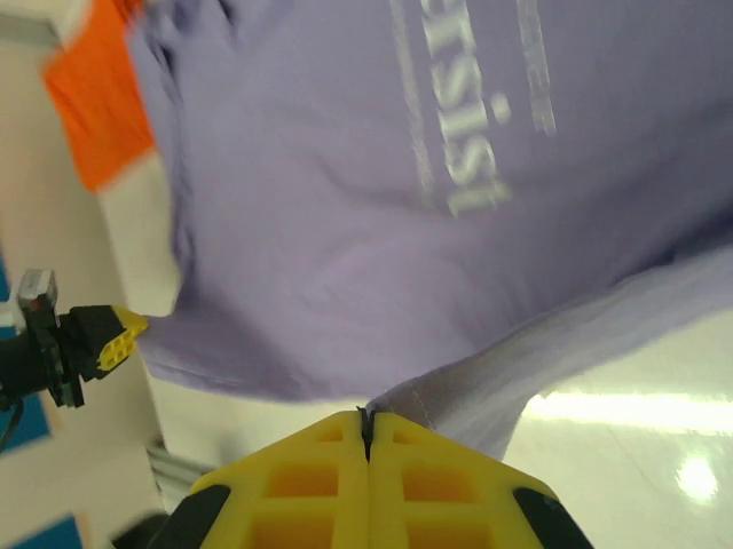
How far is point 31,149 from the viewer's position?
716 mm

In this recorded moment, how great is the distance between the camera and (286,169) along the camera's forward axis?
40.3 cm

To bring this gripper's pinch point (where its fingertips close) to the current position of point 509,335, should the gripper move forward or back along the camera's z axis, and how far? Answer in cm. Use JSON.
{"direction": "forward", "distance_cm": 18.4}

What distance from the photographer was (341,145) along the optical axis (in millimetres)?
355

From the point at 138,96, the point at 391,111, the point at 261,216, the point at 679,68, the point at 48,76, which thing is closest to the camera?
the point at 679,68

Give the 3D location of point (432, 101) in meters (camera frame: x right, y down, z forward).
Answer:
(0.045, -0.115, 0.296)

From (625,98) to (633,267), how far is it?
86 mm

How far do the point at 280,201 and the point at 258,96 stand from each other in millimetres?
98

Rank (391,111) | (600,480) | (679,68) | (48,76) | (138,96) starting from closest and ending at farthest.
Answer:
(679,68) → (600,480) → (391,111) → (138,96) → (48,76)

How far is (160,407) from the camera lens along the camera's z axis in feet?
2.331

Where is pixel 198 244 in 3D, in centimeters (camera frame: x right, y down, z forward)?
(-19.5, -3.6, 52.8)

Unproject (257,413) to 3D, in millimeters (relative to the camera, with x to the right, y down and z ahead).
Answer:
(-124, 161, 518)

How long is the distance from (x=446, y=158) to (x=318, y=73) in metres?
0.136

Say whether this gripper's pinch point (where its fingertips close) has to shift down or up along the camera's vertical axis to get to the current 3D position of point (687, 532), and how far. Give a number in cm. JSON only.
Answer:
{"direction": "down", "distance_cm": 10.9}

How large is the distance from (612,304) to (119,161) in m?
0.616

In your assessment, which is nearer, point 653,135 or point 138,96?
point 653,135

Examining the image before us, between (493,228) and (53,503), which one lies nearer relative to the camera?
(493,228)

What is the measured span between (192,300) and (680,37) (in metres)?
0.509

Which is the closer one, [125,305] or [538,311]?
[538,311]

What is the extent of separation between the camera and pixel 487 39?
0.869 ft

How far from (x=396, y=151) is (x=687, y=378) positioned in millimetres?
222

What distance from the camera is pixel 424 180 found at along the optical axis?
312mm

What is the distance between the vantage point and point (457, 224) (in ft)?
0.989

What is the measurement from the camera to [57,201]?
28.77 inches

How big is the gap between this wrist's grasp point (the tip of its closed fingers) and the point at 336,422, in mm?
13

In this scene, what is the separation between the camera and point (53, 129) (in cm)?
74.1

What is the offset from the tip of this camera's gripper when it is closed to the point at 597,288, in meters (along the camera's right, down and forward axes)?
(0.128, -0.026, 0.155)
